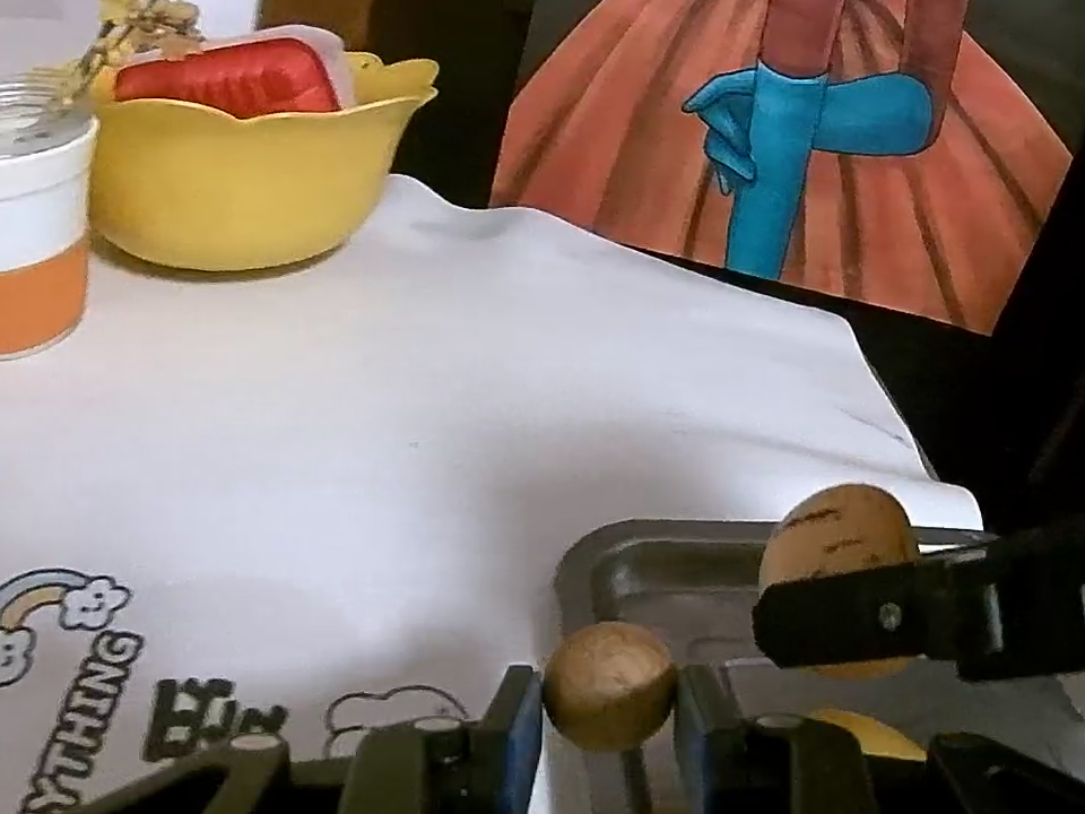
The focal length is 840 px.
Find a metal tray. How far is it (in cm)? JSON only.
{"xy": [684, 581], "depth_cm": 28.2}
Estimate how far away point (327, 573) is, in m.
0.249
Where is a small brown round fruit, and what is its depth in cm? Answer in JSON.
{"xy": [608, 678], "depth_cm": 16.0}
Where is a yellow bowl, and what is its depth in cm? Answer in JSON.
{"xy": [200, 189], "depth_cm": 32.5}
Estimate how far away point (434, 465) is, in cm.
30.9
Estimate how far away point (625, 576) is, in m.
0.276
